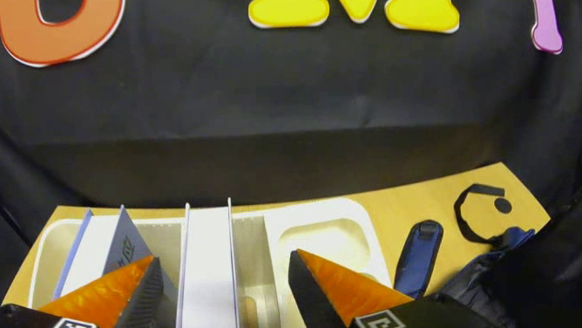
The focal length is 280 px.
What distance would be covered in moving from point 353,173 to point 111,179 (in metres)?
0.449

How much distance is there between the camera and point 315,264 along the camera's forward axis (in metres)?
0.139

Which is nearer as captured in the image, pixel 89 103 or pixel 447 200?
pixel 89 103

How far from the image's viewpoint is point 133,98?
35.5 cm

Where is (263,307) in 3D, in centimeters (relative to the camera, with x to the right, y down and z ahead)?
(-2.6, 23.2, 34.4)

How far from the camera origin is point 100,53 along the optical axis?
0.303 metres

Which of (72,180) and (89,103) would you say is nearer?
(89,103)

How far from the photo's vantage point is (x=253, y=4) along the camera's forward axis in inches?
12.43

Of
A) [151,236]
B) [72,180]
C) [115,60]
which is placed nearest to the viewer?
[151,236]

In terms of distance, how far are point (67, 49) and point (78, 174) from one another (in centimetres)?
27.3

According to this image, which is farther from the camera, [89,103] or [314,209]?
[89,103]

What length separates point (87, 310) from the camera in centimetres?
7.3

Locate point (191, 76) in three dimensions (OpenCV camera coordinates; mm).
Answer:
(-140, -143, 357)

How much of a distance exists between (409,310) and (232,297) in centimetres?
9.9

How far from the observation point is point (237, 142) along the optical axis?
42.0 centimetres

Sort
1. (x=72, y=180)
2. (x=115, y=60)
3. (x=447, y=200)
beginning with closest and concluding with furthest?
(x=115, y=60)
(x=72, y=180)
(x=447, y=200)

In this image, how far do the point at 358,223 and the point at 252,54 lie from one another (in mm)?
283

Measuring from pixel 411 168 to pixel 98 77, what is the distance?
0.601 meters

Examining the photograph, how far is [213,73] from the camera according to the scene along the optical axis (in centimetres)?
36.2

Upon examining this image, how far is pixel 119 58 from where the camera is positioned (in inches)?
12.43

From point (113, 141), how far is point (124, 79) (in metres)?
0.123

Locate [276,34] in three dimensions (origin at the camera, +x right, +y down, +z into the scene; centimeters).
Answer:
(-1.2, -20.3, 34.6)

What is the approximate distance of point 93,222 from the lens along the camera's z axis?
0.585 ft
